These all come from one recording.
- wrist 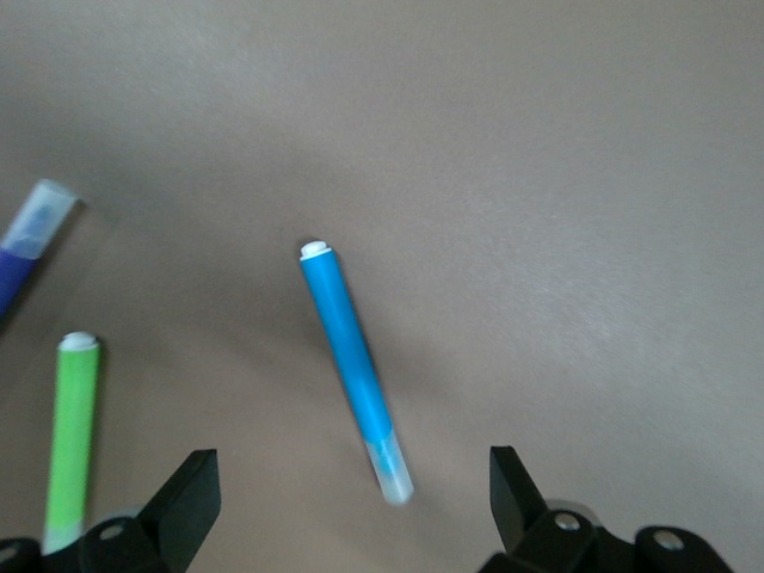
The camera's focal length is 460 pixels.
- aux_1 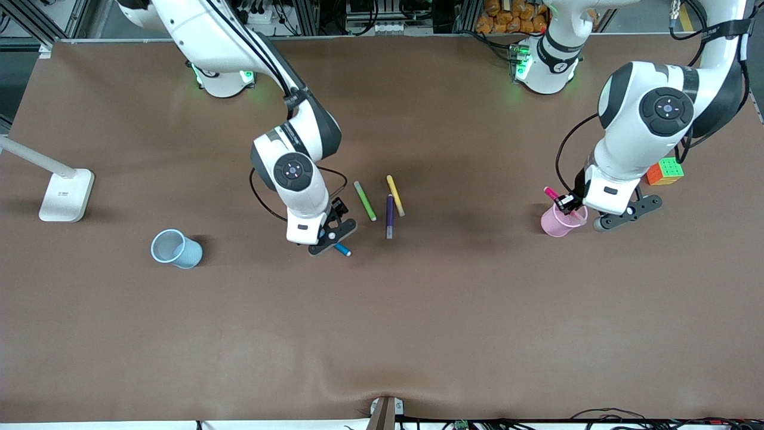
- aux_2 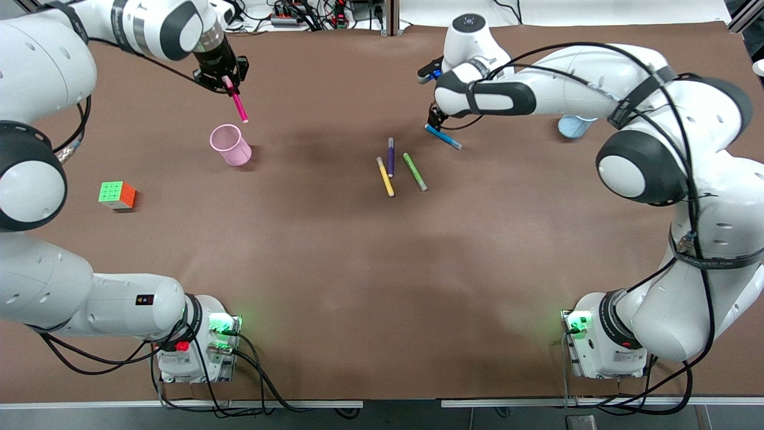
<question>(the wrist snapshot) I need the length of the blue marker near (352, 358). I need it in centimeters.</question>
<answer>13.5 centimeters.</answer>
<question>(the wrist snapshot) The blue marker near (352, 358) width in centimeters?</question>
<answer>1.7 centimeters.</answer>
